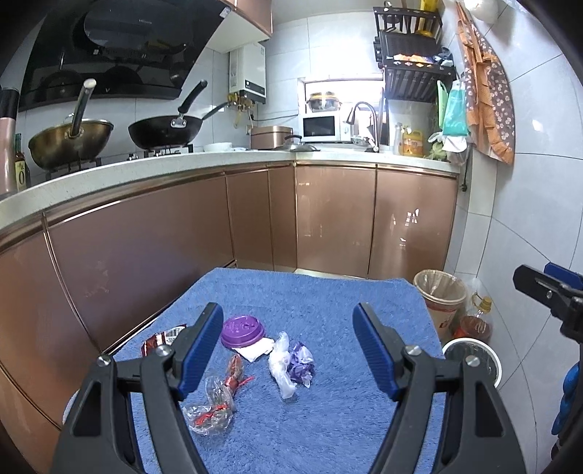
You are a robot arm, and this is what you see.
Which is closest to the camera between the surface at (277, 258) and the surface at (379, 291)? -> The surface at (379, 291).
Of the surface at (265, 237) and the surface at (385, 295), which sits deeper in the scene? -> The surface at (265, 237).
Let me know whether the surface at (220, 100) is farther from the camera than 20 in. (Y/N) -> Y.
Next, the distance between the surface at (277, 258) and the surface at (379, 291). -> 27.8 in.
Find the distance between the surface at (189, 71) and the surface at (385, 295). -> 51.7 in.
distance camera the surface at (189, 71) -> 32.1 in.
Where along the depth axis is the surface at (259, 186), counting from the camera? -> 35.3 in.
